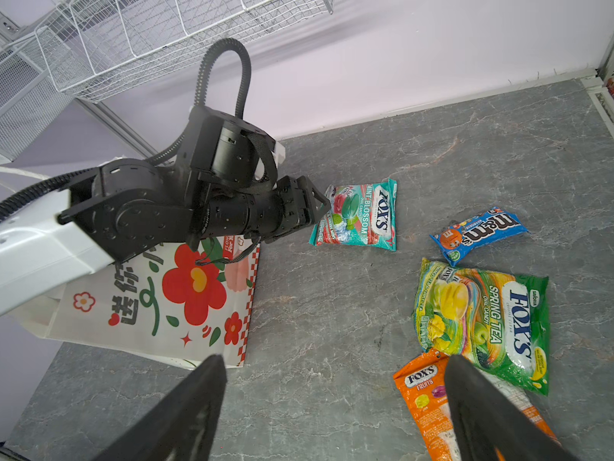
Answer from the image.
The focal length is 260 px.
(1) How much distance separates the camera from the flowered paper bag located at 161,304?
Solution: Roughly 334 mm.
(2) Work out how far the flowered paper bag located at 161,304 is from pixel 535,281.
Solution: Close to 469 mm.
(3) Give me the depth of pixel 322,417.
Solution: Pixel 322,417 sits about 355 mm away.
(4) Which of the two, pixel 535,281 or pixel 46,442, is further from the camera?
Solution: Pixel 46,442, it's more distant.
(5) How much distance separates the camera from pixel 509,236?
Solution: Pixel 509,236 sits about 334 mm away.
